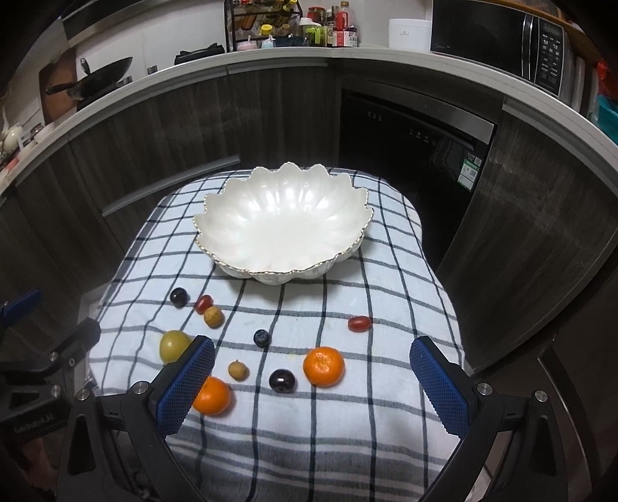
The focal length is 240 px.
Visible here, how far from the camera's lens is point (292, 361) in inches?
10.02

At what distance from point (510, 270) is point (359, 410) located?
0.460 m

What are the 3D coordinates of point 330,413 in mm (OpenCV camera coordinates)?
(22, 170, 207)

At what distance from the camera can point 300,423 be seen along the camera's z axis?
0.200 metres

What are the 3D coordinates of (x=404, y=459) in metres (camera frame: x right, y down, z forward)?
(0.094, 0.202, 0.152)

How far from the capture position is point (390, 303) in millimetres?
304

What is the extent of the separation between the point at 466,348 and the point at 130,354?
2.711ft

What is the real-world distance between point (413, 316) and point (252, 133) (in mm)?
780

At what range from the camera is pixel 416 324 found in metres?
0.274

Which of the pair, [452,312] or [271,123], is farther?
[271,123]

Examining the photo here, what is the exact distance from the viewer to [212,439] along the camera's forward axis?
18.3 cm

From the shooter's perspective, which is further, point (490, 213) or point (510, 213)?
point (490, 213)

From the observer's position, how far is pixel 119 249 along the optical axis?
76.9 cm

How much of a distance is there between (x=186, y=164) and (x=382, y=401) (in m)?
0.866

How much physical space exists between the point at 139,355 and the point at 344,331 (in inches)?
11.28

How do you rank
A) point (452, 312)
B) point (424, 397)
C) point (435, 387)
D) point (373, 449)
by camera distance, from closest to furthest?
1. point (435, 387)
2. point (373, 449)
3. point (424, 397)
4. point (452, 312)

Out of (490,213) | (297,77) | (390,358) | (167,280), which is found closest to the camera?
(390,358)

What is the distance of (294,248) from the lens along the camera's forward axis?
380 millimetres

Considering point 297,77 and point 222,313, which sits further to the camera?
point 297,77

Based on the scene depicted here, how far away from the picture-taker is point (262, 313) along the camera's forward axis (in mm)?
304

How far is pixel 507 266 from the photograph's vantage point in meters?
0.398

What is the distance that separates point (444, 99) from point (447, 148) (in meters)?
0.125

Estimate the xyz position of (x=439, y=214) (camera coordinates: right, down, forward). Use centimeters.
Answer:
(35.2, -10.3, 57.2)
